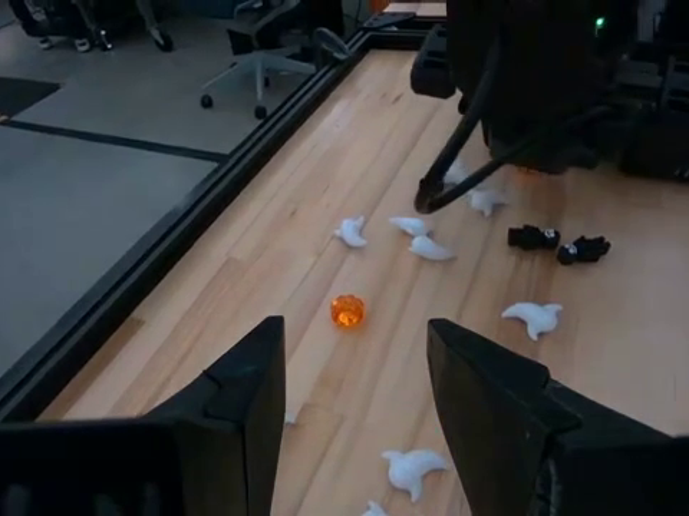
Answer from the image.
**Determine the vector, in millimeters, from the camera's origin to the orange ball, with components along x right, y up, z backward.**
10, -32, -307

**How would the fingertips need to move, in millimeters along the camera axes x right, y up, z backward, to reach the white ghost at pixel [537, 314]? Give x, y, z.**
116, -13, -178

